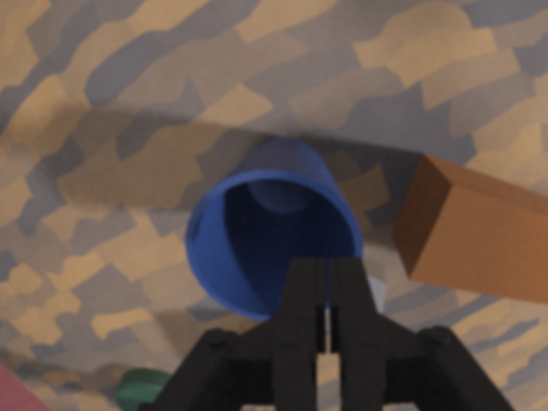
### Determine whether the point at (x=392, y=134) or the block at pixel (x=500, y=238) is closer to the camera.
block at pixel (x=500, y=238)

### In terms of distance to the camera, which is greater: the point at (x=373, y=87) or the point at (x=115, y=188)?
point at (x=115, y=188)

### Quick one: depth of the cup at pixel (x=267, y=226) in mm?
196

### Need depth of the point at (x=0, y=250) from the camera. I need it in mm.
249

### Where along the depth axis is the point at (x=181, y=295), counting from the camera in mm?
247

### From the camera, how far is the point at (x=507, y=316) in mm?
236

